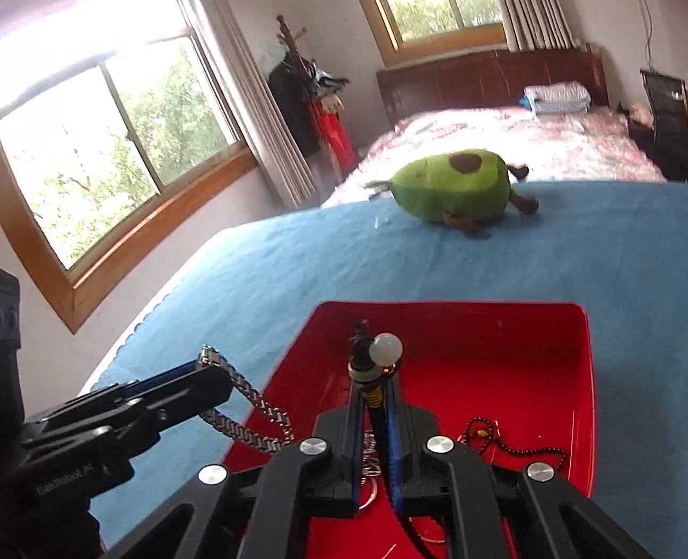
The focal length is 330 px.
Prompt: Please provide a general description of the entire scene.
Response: Black robotic grippers extend into the foreground, with one holding a metal chain and another holding a dark cord-like item above a red container of jewellery-like pieces. The container rests on a blue-covered surface, with a green plush toy behind it. In the background are a bed with floral bedding, bright windows with trees outside, and a stand hung with dark and red items.

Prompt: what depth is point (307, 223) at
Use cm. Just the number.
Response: 71.3

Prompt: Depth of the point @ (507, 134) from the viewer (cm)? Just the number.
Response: 161.4

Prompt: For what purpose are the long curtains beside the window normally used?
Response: Blocking light and providing privacy

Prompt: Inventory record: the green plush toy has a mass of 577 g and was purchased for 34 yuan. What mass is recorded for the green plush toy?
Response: The recorded mass of the green plush toy is 577 g.

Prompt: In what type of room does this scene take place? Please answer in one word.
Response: Bedroom

